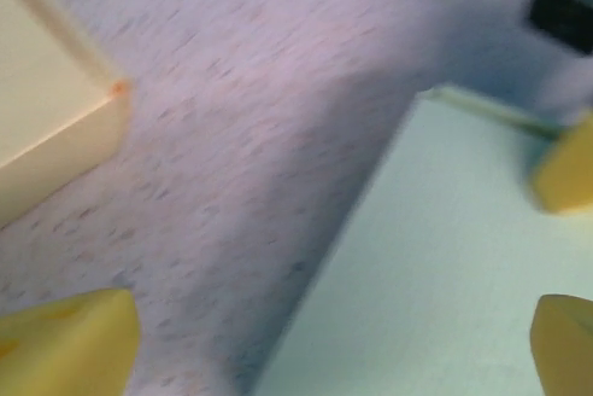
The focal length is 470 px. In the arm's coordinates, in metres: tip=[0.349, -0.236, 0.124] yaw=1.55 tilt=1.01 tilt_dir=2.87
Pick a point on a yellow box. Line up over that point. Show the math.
Yellow box: at (3, 133)
Spot straight below the gripper: (230, 352)
Offset right in the image ≈ -0.088 m
Offset up in the image ≈ 0.059 m
Image right, in the arm's axes = (cos(yaw), sin(yaw)) = (cos(1.55), sin(1.55)) = (0.021, 1.000)
Image up, in the arm's axes = (-sin(yaw), cos(yaw)) = (-1.000, 0.021)
Move = offset right * image right + offset up * image up = -0.088 * (0.021, 1.000) + 0.059 * (-1.000, 0.021) = (-0.061, -0.087) m
Target = tip + move = (0.349, -0.236) + (-0.061, -0.087) = (0.288, -0.323) m
Distance to move = sqrt((-0.061)^2 + (-0.087)^2) = 0.106 m
Already lined up (within 0.02 m)? 0.106 >= 0.02, so no
